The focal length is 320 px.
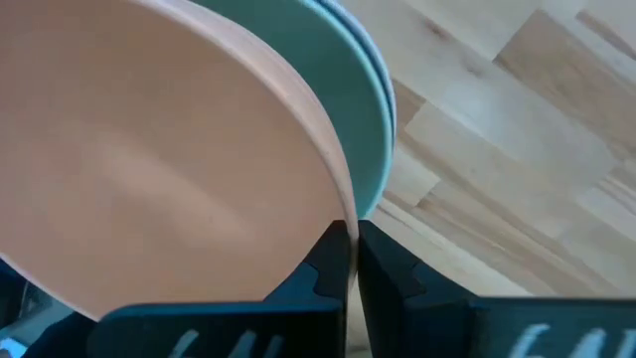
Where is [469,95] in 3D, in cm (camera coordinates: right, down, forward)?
(10.5, -6.0, 23.3)

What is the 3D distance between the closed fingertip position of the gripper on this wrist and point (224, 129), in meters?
0.06

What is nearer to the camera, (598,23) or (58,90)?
(58,90)

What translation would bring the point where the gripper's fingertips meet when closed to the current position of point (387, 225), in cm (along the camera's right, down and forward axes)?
(4.8, 2.4, 19.3)

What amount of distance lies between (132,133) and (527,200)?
0.28 m

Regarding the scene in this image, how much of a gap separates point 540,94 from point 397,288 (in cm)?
22.3

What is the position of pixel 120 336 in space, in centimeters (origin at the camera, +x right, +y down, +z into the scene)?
(-2.3, 1.8, 3.6)

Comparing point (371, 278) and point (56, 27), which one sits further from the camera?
point (56, 27)

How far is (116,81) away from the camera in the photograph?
0.374 feet

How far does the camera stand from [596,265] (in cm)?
26.9

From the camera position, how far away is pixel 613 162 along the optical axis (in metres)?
0.23

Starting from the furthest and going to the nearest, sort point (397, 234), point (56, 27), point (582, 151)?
1. point (397, 234)
2. point (582, 151)
3. point (56, 27)

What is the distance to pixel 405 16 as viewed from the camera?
21.9 centimetres

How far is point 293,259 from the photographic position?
5.14 inches

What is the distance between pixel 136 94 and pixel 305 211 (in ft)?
0.25

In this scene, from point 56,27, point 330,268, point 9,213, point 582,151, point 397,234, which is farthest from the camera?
point 397,234

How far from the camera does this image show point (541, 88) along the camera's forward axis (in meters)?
0.22

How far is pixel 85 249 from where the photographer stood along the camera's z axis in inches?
5.48

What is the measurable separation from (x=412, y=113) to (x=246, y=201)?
16.4cm

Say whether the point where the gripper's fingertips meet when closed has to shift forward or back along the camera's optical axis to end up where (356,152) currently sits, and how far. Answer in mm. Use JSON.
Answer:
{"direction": "forward", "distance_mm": 48}

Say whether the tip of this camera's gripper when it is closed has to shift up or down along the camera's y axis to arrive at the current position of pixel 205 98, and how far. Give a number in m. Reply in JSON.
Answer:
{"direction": "up", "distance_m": 0.046}

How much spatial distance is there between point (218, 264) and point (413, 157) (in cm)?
18.0

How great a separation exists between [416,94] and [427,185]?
0.254 feet

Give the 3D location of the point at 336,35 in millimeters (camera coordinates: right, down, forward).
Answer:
(5, -60, 135)

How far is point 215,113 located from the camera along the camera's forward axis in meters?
0.11

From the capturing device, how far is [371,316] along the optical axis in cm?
8.3
